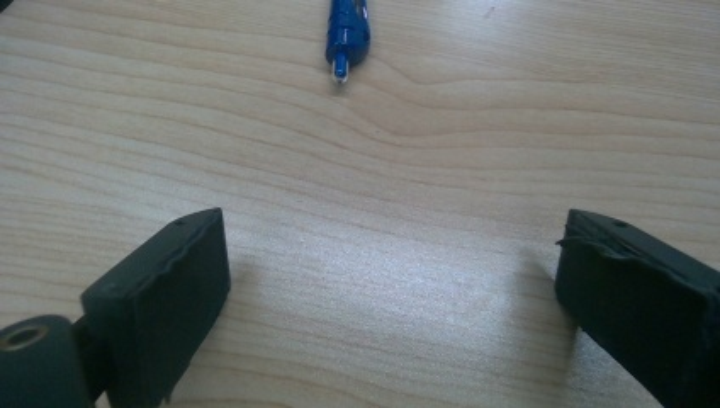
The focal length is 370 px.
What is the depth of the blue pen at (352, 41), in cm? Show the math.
Real size ≈ 1.5 cm
Edges: (328, 41), (369, 41)
Apparent size = 369 - 328 = 41 px
Distance = focal length × real size / apparent size = 370 × 1.5 / 41 = 13.5 cm
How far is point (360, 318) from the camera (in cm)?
9.7
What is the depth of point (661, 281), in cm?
6.2
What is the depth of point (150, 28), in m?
0.148
